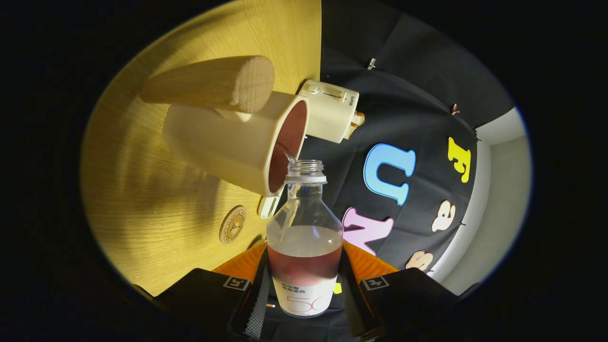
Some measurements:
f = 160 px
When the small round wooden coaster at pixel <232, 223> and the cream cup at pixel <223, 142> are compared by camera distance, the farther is the small round wooden coaster.
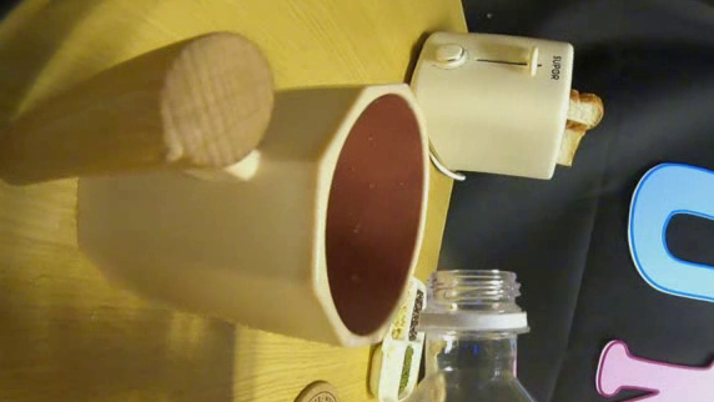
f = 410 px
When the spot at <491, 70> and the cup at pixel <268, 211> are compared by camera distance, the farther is the spot at <491, 70>.
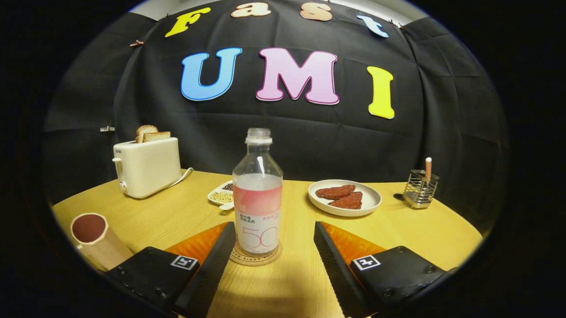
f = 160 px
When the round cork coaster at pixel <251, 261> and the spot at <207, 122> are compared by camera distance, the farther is the spot at <207, 122>.
